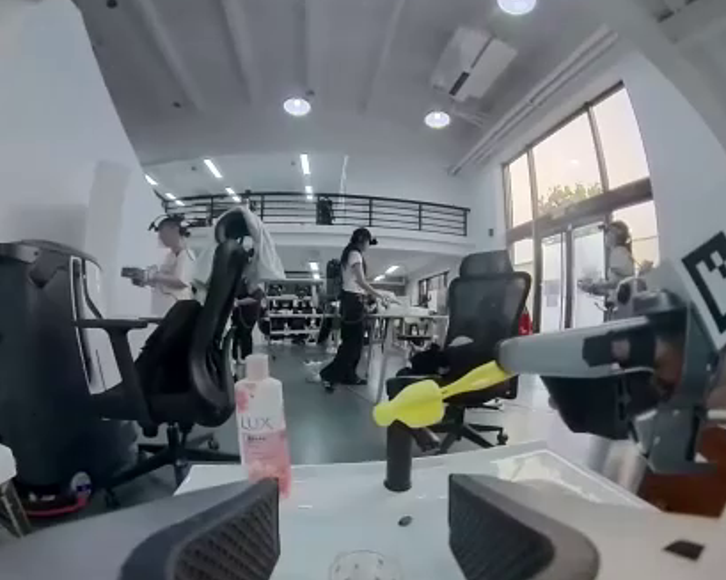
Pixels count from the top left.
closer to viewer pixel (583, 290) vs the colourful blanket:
Not found.
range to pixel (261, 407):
31 cm.
